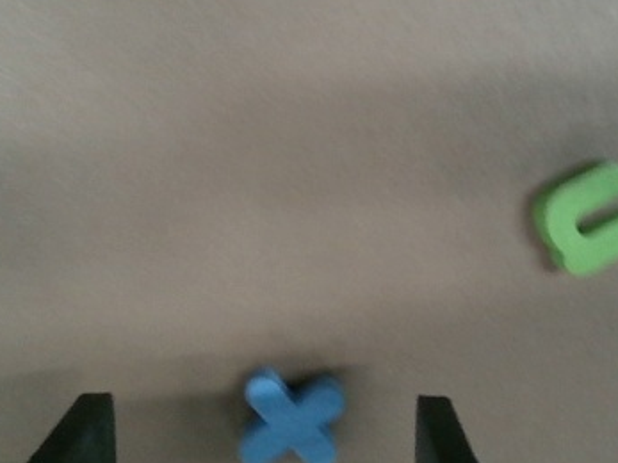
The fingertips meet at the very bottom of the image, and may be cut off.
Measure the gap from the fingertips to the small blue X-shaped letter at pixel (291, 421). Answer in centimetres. 1.1
